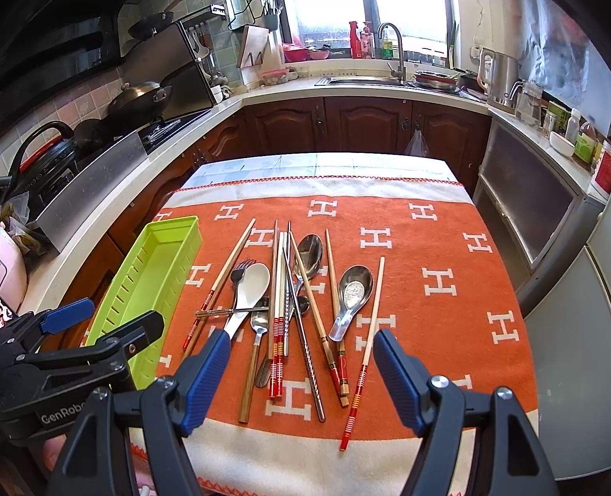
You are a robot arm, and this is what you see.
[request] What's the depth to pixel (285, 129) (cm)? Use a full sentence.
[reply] The z-distance from the camera to pixel (285, 129) is 99.8 centimetres.
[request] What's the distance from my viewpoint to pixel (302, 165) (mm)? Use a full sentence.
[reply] Measured from the camera, pixel (302, 165) is 546 millimetres away.
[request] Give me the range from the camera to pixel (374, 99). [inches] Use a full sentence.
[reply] The depth of pixel (374, 99) is 33.0 inches.
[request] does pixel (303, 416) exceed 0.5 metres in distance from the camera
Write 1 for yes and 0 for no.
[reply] 0
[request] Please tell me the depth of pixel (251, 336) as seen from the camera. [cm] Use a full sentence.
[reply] The distance from the camera to pixel (251, 336) is 26.5 centimetres.
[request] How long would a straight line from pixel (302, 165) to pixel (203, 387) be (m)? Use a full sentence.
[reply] The actual distance between pixel (302, 165) and pixel (203, 387) is close to 0.529 metres.
